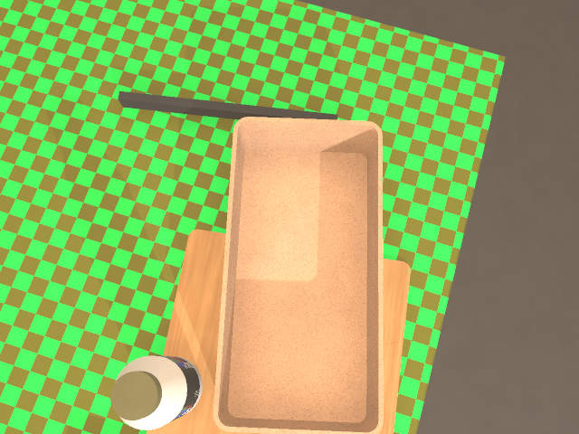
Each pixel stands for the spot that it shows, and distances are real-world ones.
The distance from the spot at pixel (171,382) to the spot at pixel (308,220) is 193 mm.
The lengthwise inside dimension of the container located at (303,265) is 240 mm.
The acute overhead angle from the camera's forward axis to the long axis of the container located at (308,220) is 2 degrees.
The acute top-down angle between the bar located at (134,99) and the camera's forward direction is 83 degrees.
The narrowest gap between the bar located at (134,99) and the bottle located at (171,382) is 228 mm.
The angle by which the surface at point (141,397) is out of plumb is 90 degrees.
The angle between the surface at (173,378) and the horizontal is 63 degrees.
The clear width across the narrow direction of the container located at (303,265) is 117 mm.
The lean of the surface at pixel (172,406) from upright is 27 degrees.
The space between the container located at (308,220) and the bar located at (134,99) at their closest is 22 mm.
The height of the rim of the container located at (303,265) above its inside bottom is 64 mm.
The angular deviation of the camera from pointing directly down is 15 degrees.
